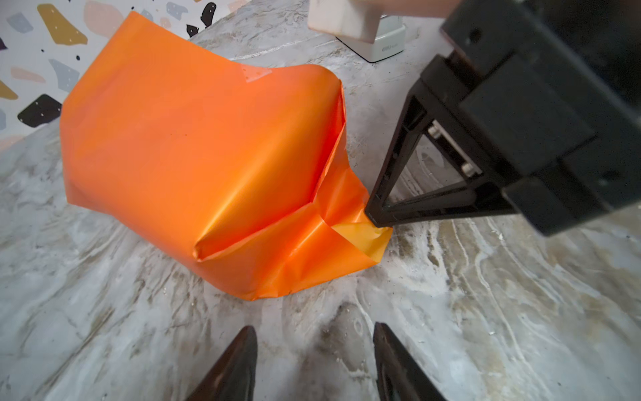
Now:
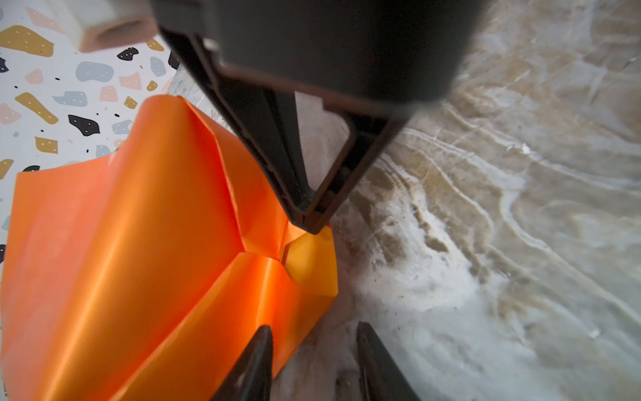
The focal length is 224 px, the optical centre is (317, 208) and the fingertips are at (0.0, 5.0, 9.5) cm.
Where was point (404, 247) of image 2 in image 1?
[413, 252]
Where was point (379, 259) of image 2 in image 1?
[395, 251]
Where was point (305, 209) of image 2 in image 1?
[388, 212]
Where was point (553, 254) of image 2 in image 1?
[490, 292]
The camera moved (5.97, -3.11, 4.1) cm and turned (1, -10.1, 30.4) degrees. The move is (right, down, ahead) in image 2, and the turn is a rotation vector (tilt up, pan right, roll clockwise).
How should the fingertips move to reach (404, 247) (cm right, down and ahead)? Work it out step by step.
Match in image 1: (413, 252)
Lens distortion: small
Corrected for the turn = (413, 252) rotated by (-1, 10.1, -30.4) degrees = (474, 189)
Disparity in x = 474 - 404 = 70 px
Pixels from centre = 474 - 317 = 157 px
Depth = (focal length * move right - pixels from centre * move ahead) / disparity = (224 * 5.97 - 157 * 4.1) / 70 = (1337.28 - 643.7) / 70 = 693.58 / 70 = 9.9 cm
Right of the camera = (x - centre x) * depth / focal length = (404 - 317) * 9.9 / 224 = 3.8 cm
Down from the camera = (y - centre y) * depth / focal length = (247 - 208) * 9.9 / 224 = 1.7 cm
Offset = (right, down, depth) - fingertips = (3.8, 1.7, 9.9) - (0.0, 5.0, 9.5) = (3.8, -3.3, 0.4) cm
Between the fingers? no
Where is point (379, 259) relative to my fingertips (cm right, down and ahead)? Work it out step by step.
Match in image 1: (395, 251)
Lens distortion: small
Corrected for the turn = (395, 251) rotated by (-1, 10.1, -30.4) degrees = (455, 198)
Disparity in x = 455 - 379 = 76 px
Pixels from centre = 455 - 317 = 138 px
Depth = (focal length * move right - pixels from centre * move ahead) / disparity = (224 * 5.97 - 138 * 4.1) / 76 = (1337.28 - 565.8) / 76 = 771.48 / 76 = 10.2 cm
Right of the camera = (x - centre x) * depth / focal length = (379 - 317) * 10.2 / 224 = 2.8 cm
Down from the camera = (y - centre y) * depth / focal length = (259 - 208) * 10.2 / 224 = 2.3 cm
Offset = (right, down, depth) - fingertips = (2.8, 2.3, 10.2) - (0.0, 5.0, 9.5) = (2.8, -2.7, 0.7) cm
Between the fingers? no
